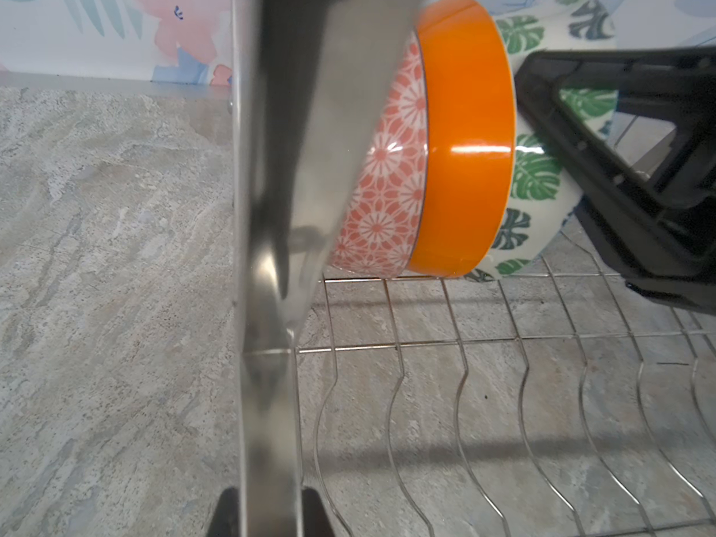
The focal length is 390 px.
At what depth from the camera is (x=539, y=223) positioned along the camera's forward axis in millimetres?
169

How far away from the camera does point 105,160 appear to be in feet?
0.875

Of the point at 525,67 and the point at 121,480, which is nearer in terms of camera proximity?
the point at 525,67

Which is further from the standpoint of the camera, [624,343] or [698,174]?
[624,343]

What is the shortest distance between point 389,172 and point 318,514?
0.346ft

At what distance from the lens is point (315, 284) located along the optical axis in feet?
0.231

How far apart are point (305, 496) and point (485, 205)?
0.117 m

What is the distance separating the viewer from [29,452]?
169 millimetres

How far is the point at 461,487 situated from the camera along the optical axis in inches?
9.02

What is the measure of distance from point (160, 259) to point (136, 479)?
0.127m

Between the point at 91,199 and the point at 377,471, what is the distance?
0.253 meters

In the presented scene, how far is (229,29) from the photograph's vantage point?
0.328 metres

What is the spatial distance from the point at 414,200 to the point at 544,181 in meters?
0.048

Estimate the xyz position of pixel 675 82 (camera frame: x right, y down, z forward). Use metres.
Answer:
(0.100, -0.056, 0.152)

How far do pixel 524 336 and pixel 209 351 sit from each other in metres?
0.212

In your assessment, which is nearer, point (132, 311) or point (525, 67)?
point (525, 67)

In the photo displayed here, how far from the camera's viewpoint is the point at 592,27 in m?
0.159

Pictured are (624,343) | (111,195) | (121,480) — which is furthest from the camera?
(624,343)

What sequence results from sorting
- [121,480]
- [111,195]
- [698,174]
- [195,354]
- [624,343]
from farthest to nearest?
[624,343]
[111,195]
[195,354]
[121,480]
[698,174]

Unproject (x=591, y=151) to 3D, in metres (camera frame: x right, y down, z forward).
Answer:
(0.077, -0.037, 0.153)

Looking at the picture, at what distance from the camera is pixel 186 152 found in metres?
0.290

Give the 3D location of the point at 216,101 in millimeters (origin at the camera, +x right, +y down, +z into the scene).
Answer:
(-124, -136, 326)

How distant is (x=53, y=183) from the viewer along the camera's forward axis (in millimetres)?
245
